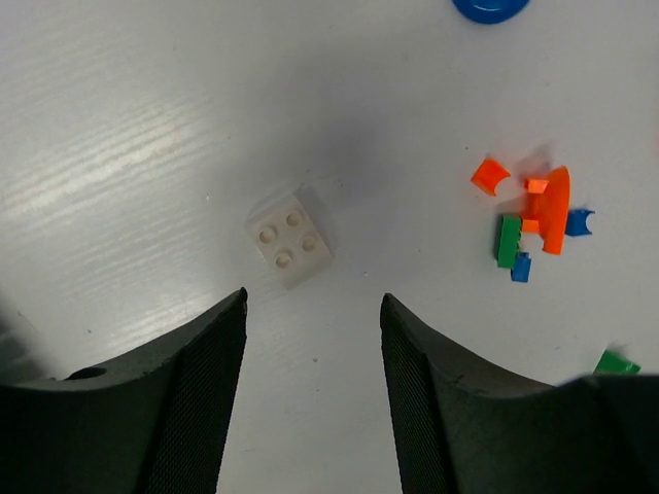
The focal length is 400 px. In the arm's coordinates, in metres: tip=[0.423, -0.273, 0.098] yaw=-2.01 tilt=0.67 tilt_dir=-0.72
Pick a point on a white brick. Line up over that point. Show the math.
White brick: pixel (289, 242)
Where the gripper would land: (287, 245)
Offset right in the picture ≈ 0.001 m
Offset up in the picture ≈ 0.002 m
Picture right, in the arm's axes = (cos(yaw), sin(yaw)) = (cos(-2.01), sin(-2.01)) = (-0.425, -0.905)
Picture up, in the arm's axes = (-sin(yaw), cos(yaw)) = (0.905, -0.425)
Move = offset right * picture right + offset up * picture up = 0.001 * (-0.425, -0.905) + 0.002 * (0.905, -0.425) = (0.001, -0.002) m
Target = tip + move = (0.423, -0.273) + (0.001, -0.002) = (0.424, -0.275) m
Distance to move = sqrt(0.001^2 + (-0.002)^2) = 0.002 m
Lined up to begin with (within 0.02 m)? 0.002 < 0.02, so yes
